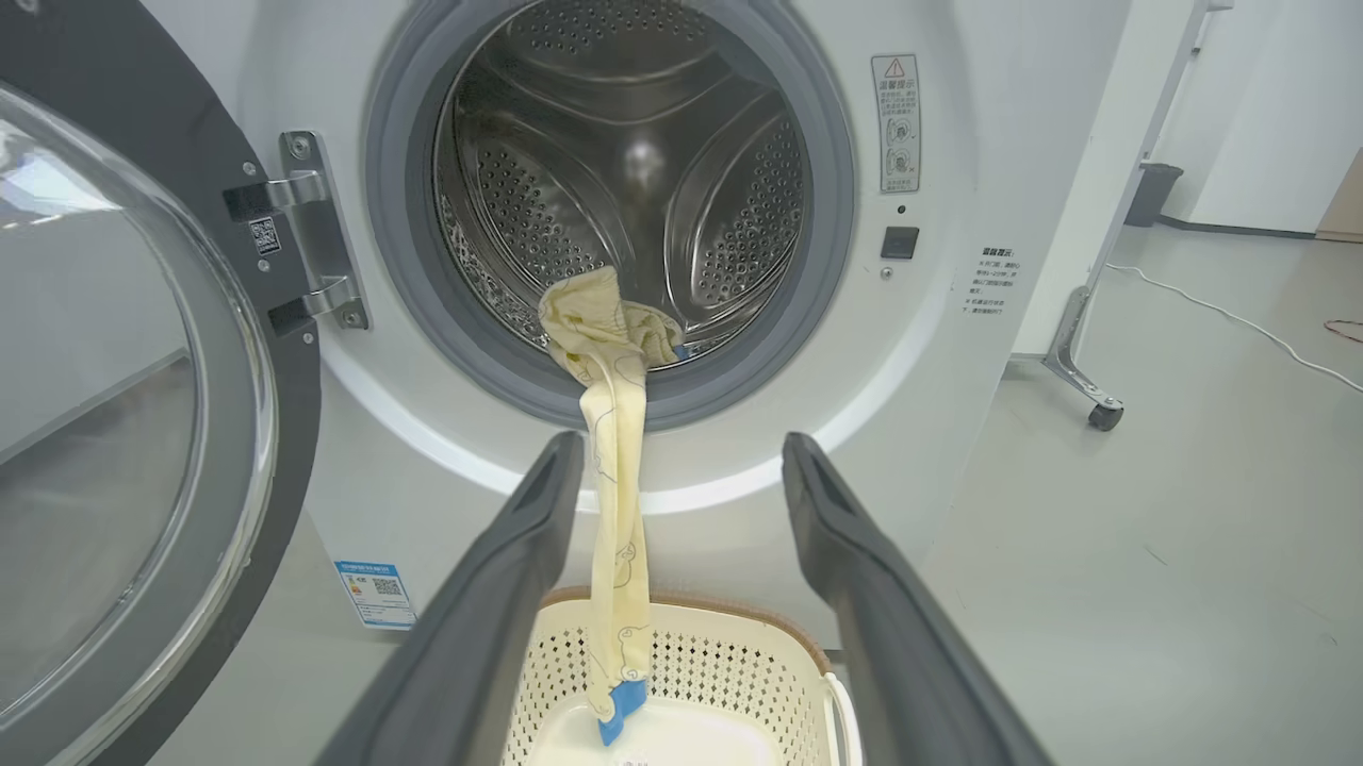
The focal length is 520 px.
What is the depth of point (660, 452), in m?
0.450
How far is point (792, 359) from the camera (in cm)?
40.0
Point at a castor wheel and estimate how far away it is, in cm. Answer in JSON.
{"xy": [1104, 418], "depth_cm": 98.0}
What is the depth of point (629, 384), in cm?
42.9
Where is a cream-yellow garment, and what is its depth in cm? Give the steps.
Position in the image: (612, 336)
Endpoints: (603, 268), (651, 643)
Size in the image = √((651 - 603)² + (643 - 268)²) = 378 px
Physical size ≈ 36.0 cm
Distance = focal length · physical size / size in the image = 520 · 36.0 / 378 = 49.5 cm
